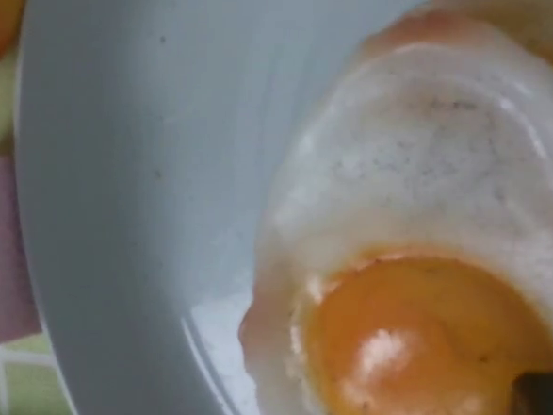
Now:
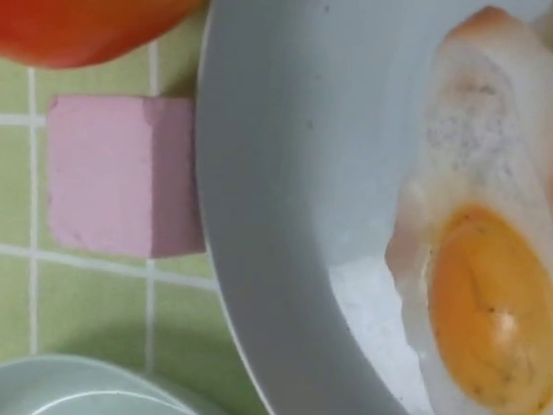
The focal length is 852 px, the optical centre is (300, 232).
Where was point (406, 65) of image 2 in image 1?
[251, 100]
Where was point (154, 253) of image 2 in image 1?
out of view
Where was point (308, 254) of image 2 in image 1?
[166, 322]
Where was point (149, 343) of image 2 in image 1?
out of view
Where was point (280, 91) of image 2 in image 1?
[114, 139]
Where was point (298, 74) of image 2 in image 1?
[133, 118]
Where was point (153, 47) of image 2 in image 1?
out of view
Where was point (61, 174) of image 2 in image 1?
out of view
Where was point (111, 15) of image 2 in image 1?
out of view
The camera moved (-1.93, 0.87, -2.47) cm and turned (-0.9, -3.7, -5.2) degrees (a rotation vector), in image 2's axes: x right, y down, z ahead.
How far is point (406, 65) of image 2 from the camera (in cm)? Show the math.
In image 1: (251, 100)
Lens distortion: small
With the camera's turn undone = (251, 100) rotated by (0.9, 3.7, 5.2) degrees = (319, 85)
Shift in x = 319 - 406 = -87 px
Pixels from centre = 319 - 300 = 19 px
Depth = (focal length * move right - pixels from centre * move ahead) / shift = (852 * (-1.93) - 19 * (-2.47)) / (-87) = (-1644.36 - (-46.93)) / (-87) = -1597.43 / (-87) = 18.4 cm
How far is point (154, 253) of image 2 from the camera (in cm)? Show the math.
In image 1: out of view, so can't triangulate
Estimated depth ~ 18.9 cm
